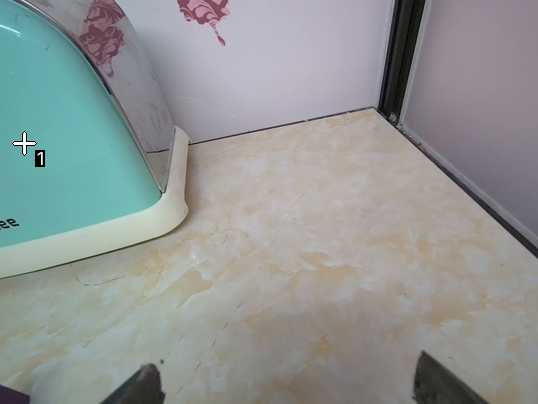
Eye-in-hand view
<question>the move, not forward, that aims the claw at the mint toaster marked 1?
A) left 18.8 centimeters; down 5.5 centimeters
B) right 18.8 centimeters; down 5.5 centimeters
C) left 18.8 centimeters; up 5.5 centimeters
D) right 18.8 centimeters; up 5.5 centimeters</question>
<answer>C</answer>
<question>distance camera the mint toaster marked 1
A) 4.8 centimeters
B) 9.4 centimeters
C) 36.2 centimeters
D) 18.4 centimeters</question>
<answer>D</answer>
